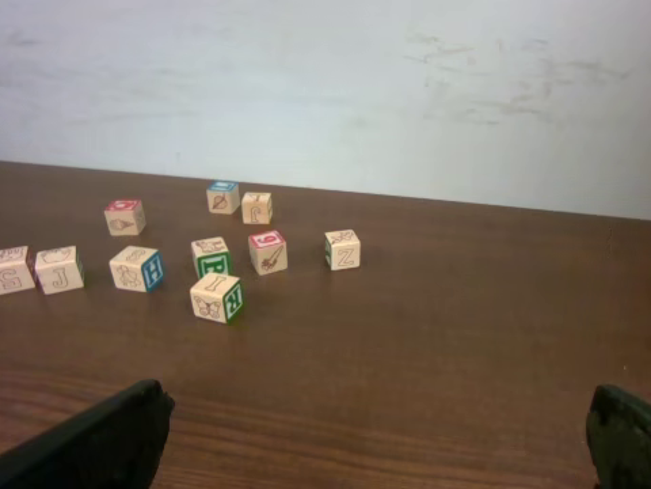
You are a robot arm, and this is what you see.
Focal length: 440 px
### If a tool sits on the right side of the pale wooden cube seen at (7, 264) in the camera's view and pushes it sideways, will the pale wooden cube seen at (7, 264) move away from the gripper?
Yes.

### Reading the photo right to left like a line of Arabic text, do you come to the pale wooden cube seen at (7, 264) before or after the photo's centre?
After.

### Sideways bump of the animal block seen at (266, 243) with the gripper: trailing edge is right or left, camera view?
Right.

